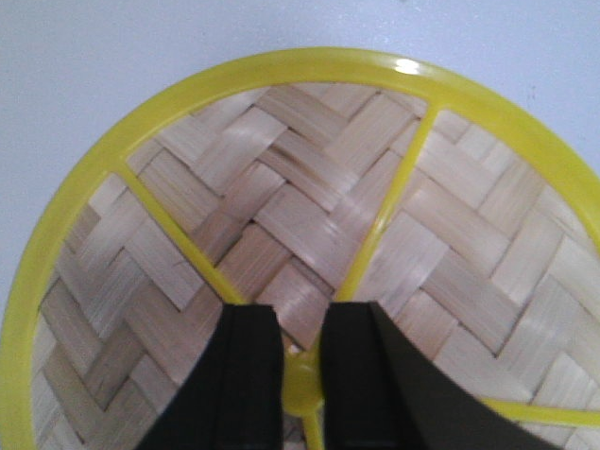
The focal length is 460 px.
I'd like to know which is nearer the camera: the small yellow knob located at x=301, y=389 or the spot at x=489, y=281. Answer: small yellow knob located at x=301, y=389
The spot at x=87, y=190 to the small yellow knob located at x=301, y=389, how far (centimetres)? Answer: 9.8
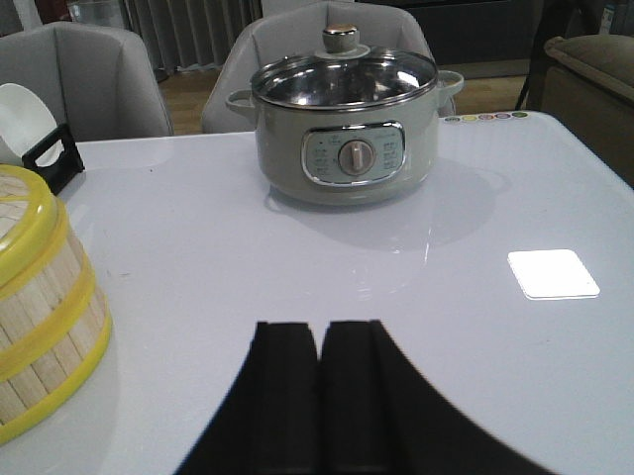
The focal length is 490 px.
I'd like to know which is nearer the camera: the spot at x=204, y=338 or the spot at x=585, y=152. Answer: spot at x=204, y=338
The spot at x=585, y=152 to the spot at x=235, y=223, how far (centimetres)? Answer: 50.7
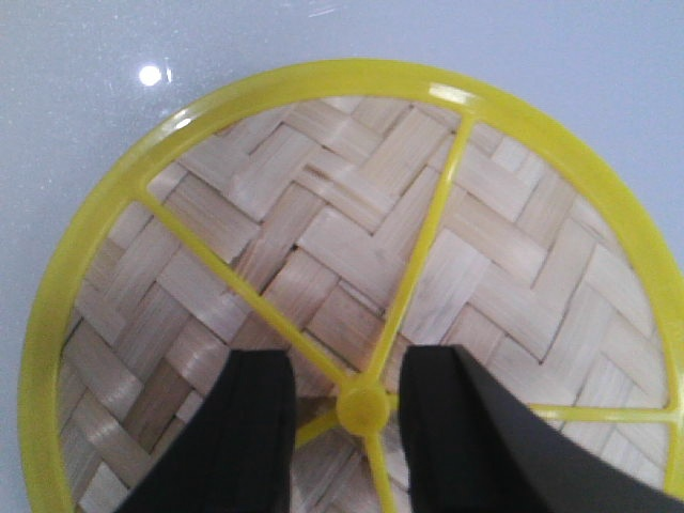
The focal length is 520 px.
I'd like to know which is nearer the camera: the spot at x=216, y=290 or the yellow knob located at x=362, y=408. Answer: yellow knob located at x=362, y=408
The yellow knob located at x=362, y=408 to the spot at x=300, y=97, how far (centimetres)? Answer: 10.2
